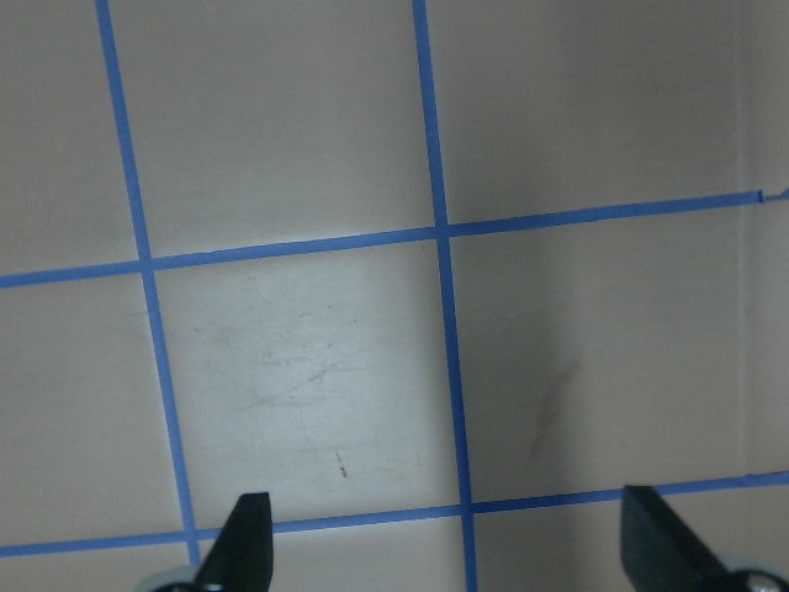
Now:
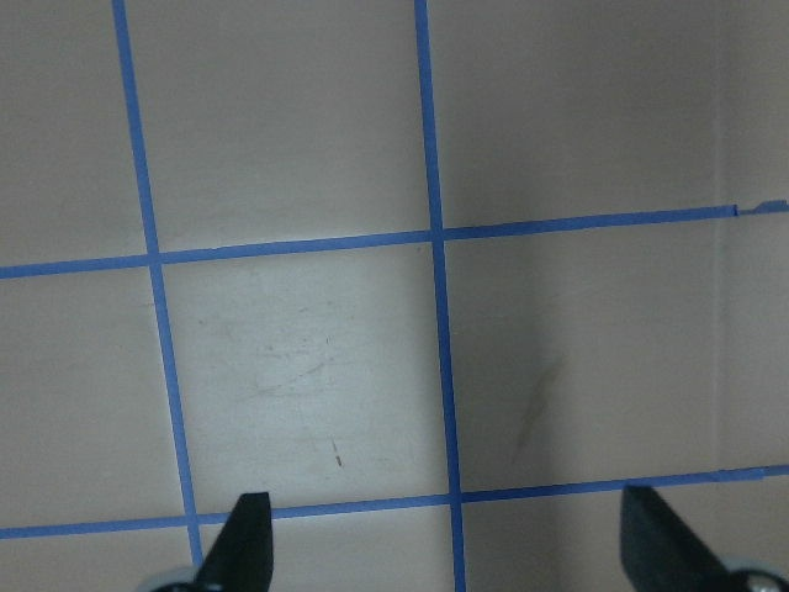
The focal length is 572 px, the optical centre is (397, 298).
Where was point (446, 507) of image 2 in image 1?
[457, 518]
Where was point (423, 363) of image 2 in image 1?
[430, 367]
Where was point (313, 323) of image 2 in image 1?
[313, 328]
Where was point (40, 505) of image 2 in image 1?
[35, 522]
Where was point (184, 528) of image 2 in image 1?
[183, 544]
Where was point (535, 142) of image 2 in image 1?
[543, 131]
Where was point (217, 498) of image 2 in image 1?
[217, 512]
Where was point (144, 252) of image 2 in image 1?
[136, 258]
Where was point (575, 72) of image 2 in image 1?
[583, 55]
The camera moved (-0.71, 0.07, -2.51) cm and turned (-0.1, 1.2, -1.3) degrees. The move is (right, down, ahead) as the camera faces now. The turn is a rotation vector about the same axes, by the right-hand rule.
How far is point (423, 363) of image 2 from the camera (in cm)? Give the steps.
Match in image 1: (430, 367)
Lens distortion: small
Corrected for the turn = (430, 367) rotated by (0.1, -1.2, 1.3) degrees = (416, 367)
Shift in x = 416 - 423 = -7 px, too small to triangulate
Depth by eye: about 49.9 cm
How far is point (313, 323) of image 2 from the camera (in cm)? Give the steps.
Match in image 1: (313, 328)
Lens distortion: small
Corrected for the turn = (313, 328) rotated by (0.1, -1.2, 1.3) degrees = (300, 325)
Shift in x = 300 - 313 = -13 px
Pixels from centre = 300 - 397 = -97 px
Depth = (focal length * move right - pixels from centre * move ahead) / shift = (572 * (-0.71) - (-97) * (-2.51)) / (-13) = (-406.12 - 243.47) / (-13) = -649.59 / (-13) = 50.0 cm
